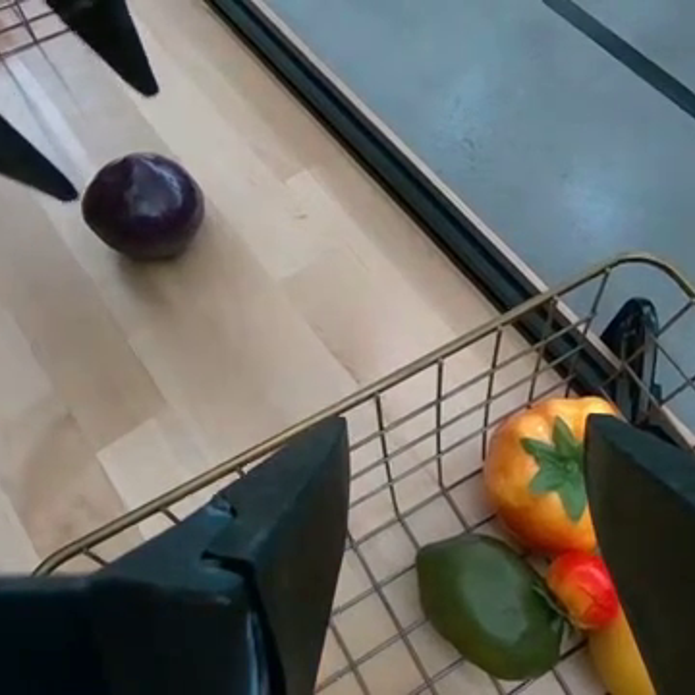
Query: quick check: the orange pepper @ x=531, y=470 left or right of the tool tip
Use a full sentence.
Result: To line up with the orange pepper @ x=531, y=470, the gripper must shift right.
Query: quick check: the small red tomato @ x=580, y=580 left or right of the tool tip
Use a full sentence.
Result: To line up with the small red tomato @ x=580, y=580, the gripper must shift right.
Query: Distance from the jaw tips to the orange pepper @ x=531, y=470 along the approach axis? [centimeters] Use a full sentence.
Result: The axial distance from the jaws to the orange pepper @ x=531, y=470 is 16.4cm.
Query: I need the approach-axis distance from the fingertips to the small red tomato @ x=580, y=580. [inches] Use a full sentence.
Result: The small red tomato @ x=580, y=580 lies ahead of the gripper tips, along the gripper axis, by 5.0in.
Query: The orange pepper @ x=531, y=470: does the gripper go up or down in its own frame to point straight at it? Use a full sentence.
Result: To aim directly at the orange pepper @ x=531, y=470, the end effector must shift, in its own frame, down.
